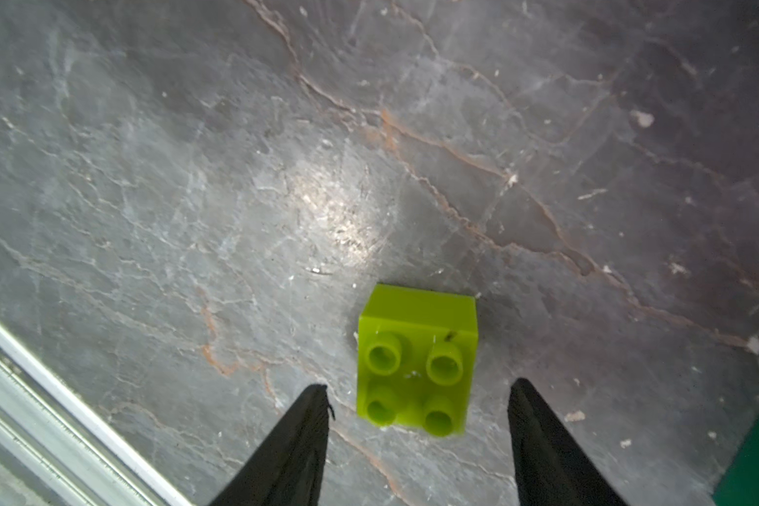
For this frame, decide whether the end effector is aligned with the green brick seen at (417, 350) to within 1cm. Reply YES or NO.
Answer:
NO
